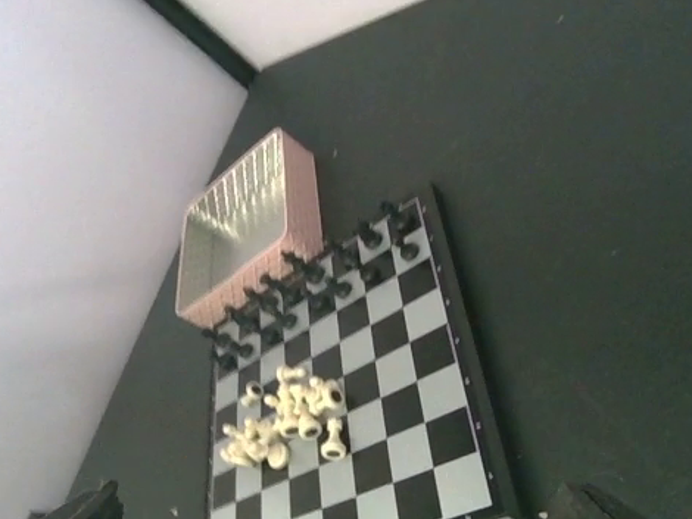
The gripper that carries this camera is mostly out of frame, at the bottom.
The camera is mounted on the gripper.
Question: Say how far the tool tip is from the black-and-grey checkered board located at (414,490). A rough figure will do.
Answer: I estimate 0.28 m.

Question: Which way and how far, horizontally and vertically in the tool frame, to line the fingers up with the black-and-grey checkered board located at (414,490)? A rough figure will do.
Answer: Move the gripper 0.05 m right and 0.19 m down.

